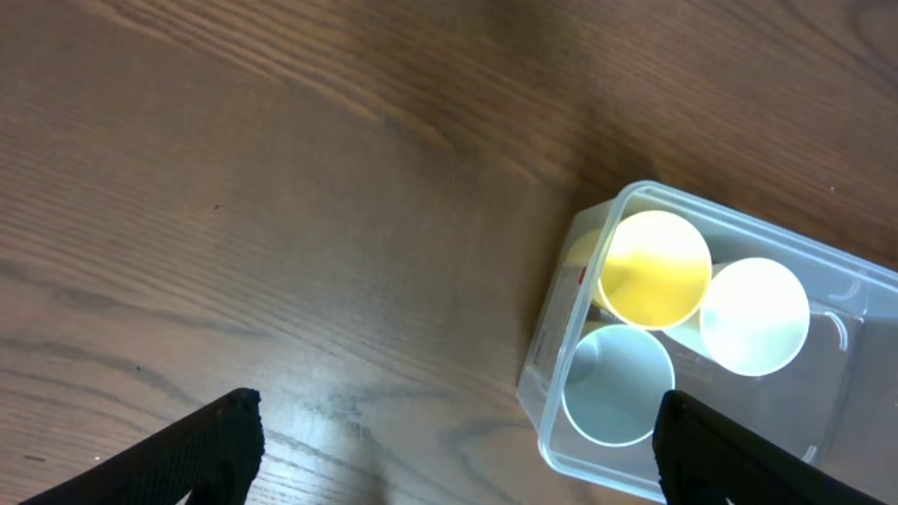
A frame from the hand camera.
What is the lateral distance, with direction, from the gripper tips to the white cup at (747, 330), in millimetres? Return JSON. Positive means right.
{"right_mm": 190}

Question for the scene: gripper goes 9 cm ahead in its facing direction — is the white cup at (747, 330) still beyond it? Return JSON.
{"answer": true}

